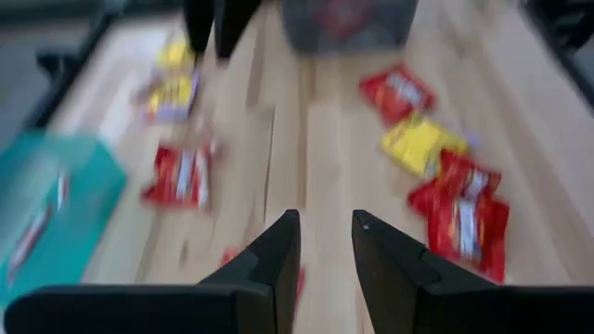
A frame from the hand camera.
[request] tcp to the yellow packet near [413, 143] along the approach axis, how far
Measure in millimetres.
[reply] 219 millimetres
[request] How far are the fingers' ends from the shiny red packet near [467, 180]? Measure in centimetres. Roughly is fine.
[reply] 23 centimetres
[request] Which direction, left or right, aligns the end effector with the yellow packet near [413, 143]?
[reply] right
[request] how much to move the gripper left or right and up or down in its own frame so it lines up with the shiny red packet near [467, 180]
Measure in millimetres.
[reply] 148 millimetres right and 51 millimetres down
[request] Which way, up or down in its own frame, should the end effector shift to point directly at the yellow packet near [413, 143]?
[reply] down
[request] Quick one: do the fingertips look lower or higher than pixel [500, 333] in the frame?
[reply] higher
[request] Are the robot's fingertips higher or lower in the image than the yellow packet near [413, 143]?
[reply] lower
